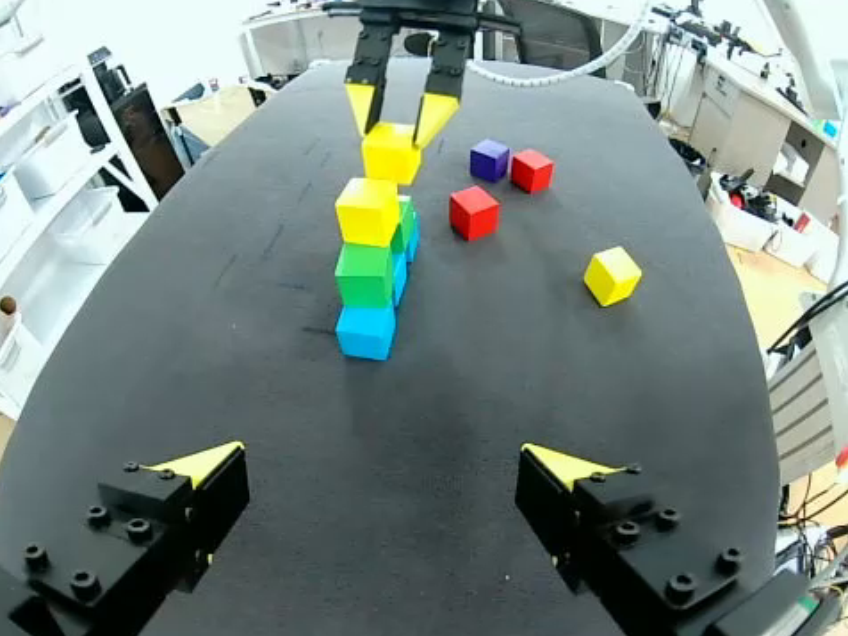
Could a parallel gripper set to 0.02 meters close around the green cube seen at (x=366, y=268)? Write 1 for yes and 0 for no.
Answer:
0
How far off is the green cube seen at (x=366, y=268) from whoever took this picture? Answer in metres. No need to be exact. Use a full sentence.
Answer:
The depth at the green cube seen at (x=366, y=268) is 0.22 meters.
I'd like to know which is nearer the camera: the red cube seen at (x=472, y=207) or the yellow cube seen at (x=610, y=277). Use a full sentence.
Answer:
From the camera's viewpoint, the closer of the red cube seen at (x=472, y=207) and the yellow cube seen at (x=610, y=277) is the yellow cube.
